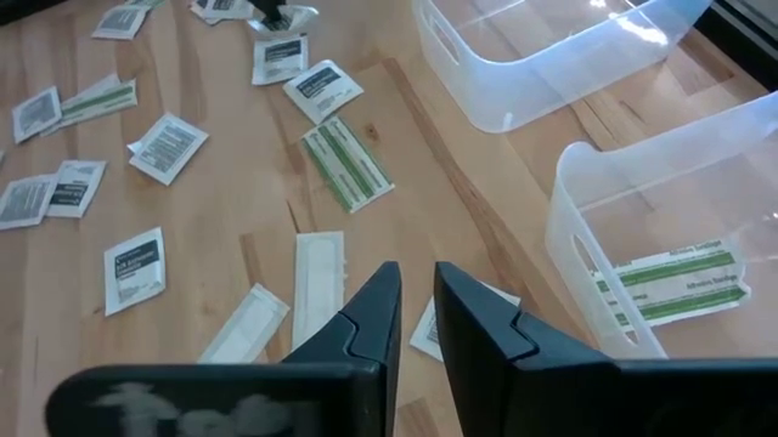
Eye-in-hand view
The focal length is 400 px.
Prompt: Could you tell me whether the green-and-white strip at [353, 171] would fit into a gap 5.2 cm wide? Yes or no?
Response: yes

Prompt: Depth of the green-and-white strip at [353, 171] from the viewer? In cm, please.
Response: That's 31.1 cm.

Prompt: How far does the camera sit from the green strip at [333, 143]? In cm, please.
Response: Its depth is about 32.5 cm.

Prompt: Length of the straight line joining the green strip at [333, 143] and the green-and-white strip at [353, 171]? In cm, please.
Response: Roughly 3.3 cm.

